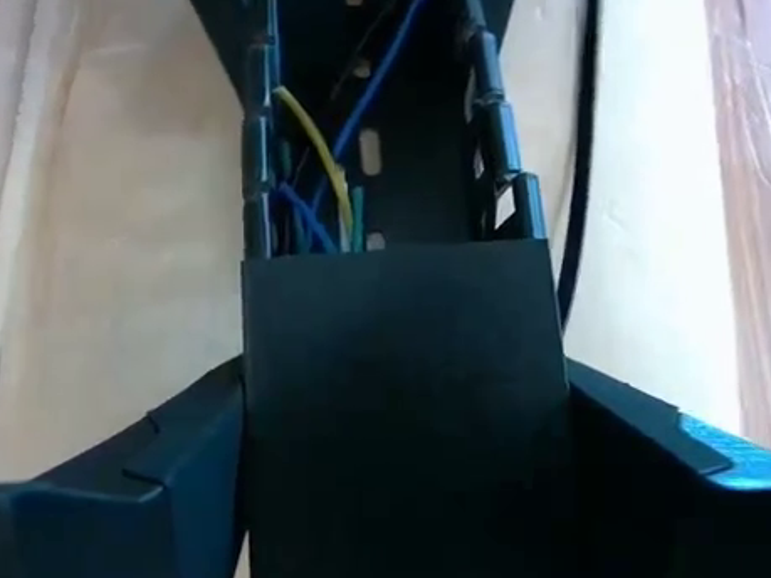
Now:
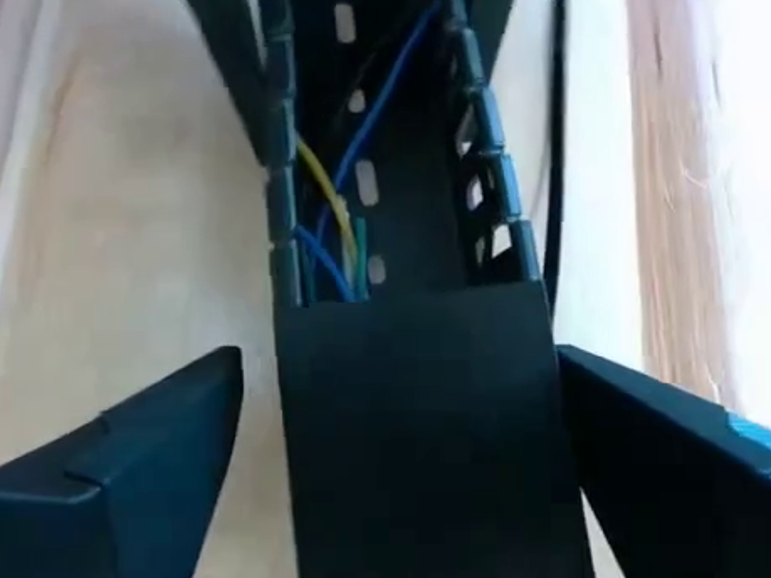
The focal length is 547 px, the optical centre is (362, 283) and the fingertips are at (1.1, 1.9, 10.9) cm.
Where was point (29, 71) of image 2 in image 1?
[29, 66]
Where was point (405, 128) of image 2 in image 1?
[416, 100]
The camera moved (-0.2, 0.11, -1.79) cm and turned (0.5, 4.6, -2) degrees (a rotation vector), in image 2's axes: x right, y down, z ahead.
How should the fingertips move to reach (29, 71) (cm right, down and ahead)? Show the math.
Same point in image 1: (29, 66)
Lens distortion: small
Without the rotation = (29, 66) rotated by (-0.5, -4.6, 2) degrees = (-25, 47)
Disparity in x = -25 - 29 = -54 px
Pixels from centre = -25 - 362 = -387 px
Depth = (focal length · move right - pixels from centre · move ahead) / disparity = (547 · (-0.2) - (-387) · (-1.79)) / (-54) = (-109.4 - 692.73) / (-54) = -802.13 / (-54) = 14.9 cm
Right of the camera ≈ -9.2 cm
Down from the camera ≈ -5.9 cm
Offset = (right, down, depth) - fingertips = (-9.2, -5.9, 14.9) - (1.1, 1.9, 10.9) = (-10.3, -7.8, 4.0) cm
Between the fingers? no
